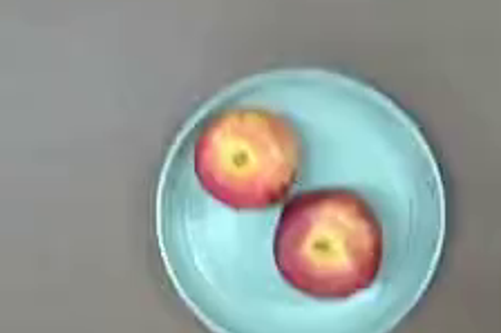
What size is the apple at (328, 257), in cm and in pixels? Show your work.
True span ≈ 6.9 cm
Opposite edges: (328, 191), (328, 298)
Apparent span = 298 − 191 = 107 px
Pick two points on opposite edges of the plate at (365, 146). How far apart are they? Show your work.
True span ≈ 19.9 cm
Opposite edges: (157, 214), (443, 214)
Apparent span = 443 − 157 = 286 px
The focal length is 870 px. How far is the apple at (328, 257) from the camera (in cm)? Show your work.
Distance from the camera = focal length × true span / apparent span = 870 × 6.9 / 107 = 56.1 cm
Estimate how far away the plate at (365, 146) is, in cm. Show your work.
Distance from the camera = focal length × true span / apparent span = 870 × 19.9 / 286 = 60.5 cm
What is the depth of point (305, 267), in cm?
55.9
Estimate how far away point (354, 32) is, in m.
0.61
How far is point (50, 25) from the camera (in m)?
0.62
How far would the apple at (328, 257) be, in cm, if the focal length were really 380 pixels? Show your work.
Distance from the camera = focal length × true span / apparent span = 380 × 6.9 / 107 = 24.5 cm
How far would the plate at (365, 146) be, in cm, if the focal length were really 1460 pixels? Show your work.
Distance from the camera = focal length × true span / apparent span = 1460 × 19.9 / 286 = 101.6 cm
